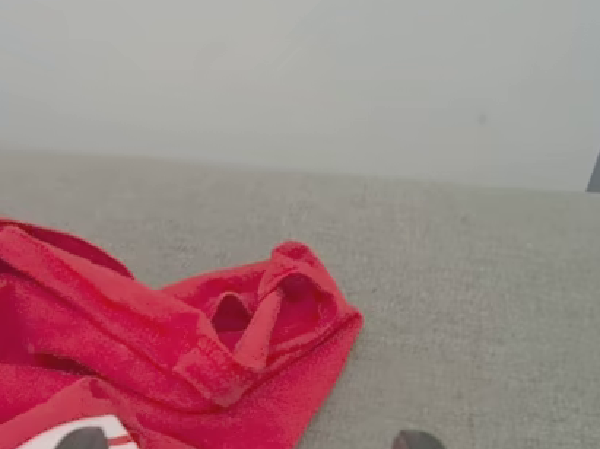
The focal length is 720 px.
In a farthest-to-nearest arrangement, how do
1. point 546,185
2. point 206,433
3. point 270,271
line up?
point 546,185, point 270,271, point 206,433

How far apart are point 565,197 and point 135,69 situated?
0.374 m

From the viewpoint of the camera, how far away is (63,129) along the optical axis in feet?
2.224

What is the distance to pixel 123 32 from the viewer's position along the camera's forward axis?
62.1 centimetres

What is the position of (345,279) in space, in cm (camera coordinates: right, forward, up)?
(2.2, 36.1, -2.8)

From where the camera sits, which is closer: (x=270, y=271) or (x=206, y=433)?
(x=206, y=433)

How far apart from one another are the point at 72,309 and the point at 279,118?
40.3 cm

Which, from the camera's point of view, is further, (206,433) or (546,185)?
(546,185)

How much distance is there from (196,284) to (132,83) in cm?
37.7

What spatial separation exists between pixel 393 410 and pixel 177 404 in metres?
0.091

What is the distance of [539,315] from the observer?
34.8cm

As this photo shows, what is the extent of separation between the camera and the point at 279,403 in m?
0.271

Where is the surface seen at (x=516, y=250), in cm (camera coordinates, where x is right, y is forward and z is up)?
(11.3, 39.3, -1.5)

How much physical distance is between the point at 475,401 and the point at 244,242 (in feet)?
0.475

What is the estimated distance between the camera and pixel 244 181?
1.444 feet

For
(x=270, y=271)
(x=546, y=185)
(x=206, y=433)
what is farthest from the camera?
(x=546, y=185)

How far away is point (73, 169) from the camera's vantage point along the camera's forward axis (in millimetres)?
446

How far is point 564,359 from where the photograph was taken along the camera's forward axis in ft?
1.063

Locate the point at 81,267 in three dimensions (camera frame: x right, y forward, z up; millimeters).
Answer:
(-86, 281, -17)

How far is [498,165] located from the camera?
25.79 inches

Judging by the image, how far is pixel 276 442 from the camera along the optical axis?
0.857 feet

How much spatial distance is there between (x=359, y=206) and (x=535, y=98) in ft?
0.873
